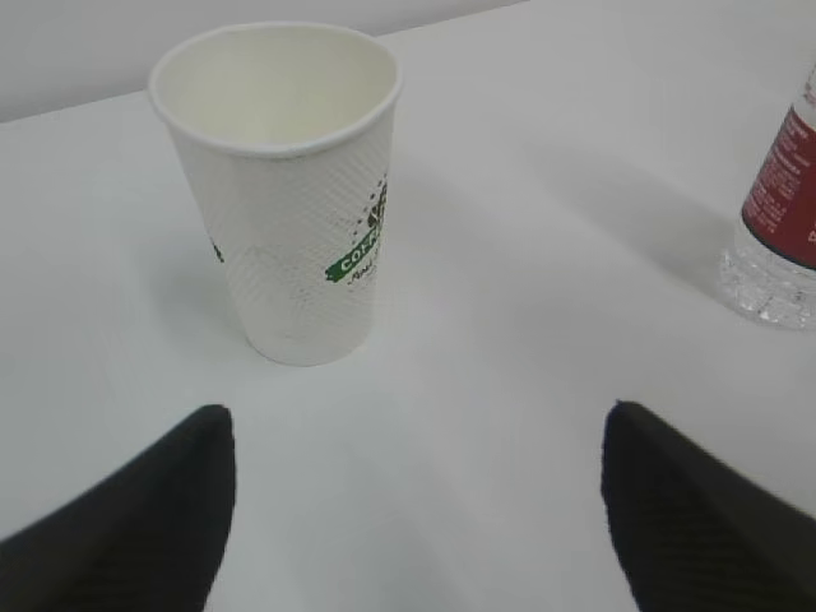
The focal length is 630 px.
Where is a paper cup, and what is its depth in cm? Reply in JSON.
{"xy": [276, 111], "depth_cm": 25.5}
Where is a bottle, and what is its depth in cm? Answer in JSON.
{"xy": [769, 262], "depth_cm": 26.6}
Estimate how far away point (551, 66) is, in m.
0.475
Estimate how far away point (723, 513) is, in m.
0.080
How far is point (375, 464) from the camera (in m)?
0.230
